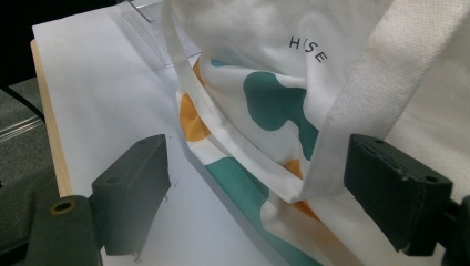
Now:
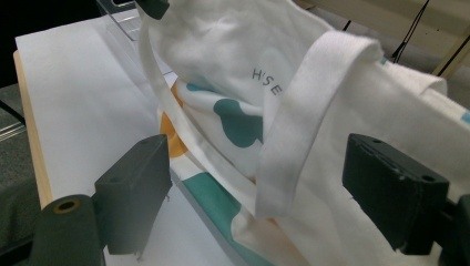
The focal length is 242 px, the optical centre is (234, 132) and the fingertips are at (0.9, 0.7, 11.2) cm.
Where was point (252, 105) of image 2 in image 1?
[290, 76]
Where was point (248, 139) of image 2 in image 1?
[278, 119]
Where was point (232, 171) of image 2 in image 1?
[259, 155]
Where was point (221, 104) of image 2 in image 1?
[253, 78]
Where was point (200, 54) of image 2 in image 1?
[230, 22]
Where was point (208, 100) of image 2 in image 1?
[238, 74]
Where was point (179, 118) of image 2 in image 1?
[200, 98]
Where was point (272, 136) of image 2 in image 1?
[348, 91]
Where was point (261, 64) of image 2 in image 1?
[299, 31]
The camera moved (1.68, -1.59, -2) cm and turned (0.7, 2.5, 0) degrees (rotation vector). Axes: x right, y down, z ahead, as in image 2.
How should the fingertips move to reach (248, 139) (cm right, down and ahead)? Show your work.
Same point in image 1: (278, 119)
Lens distortion: small
Corrected for the turn = (278, 119) rotated by (-0.7, -2.5, 0) degrees = (267, 122)
Parallax in x = 267 - 248 = 19 px
Pixels from centre = 267 - 234 = 33 px
Depth = (focal length * move right - pixels from centre * move ahead) / parallax = (242 * 1.68 - 33 * (-2)) / 19 = (406.56 - (-66)) / 19 = 472.56 / 19 = 24.9 cm
Right of the camera = (x - centre x) * depth / focal length = (248 - 234) * 24.9 / 242 = 1.4 cm
Down from the camera = (y - centre y) * depth / focal length = (139 - 132) * 24.9 / 242 = 0.7 cm
Offset = (right, down, depth) - fingertips = (1.4, 0.7, 24.9) - (0.9, 0.7, 11.2) = (0.5, 0.0, 13.7) cm
Between the fingers? no
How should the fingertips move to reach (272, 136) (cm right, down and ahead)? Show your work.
Same point in image 1: (348, 91)
Lens distortion: small
Corrected for the turn = (348, 91) rotated by (-0.7, -2.5, 0) degrees = (335, 95)
Parallax in x = 335 - 272 = 63 px
Pixels from centre = 335 - 234 = 101 px
Depth = (focal length * move right - pixels from centre * move ahead) / parallax = (242 * 1.68 - 101 * (-2)) / 63 = (406.56 - (-202)) / 63 = 608.56 / 63 = 9.7 cm
Right of the camera = (x - centre x) * depth / focal length = (272 - 234) * 9.7 / 242 = 1.5 cm
Down from the camera = (y - centre y) * depth / focal length = (136 - 132) * 9.7 / 242 = 0.2 cm
Offset = (right, down, depth) - fingertips = (1.5, 0.2, 9.7) - (0.9, 0.7, 11.2) = (0.6, -0.5, -1.5) cm
Between the fingers? yes
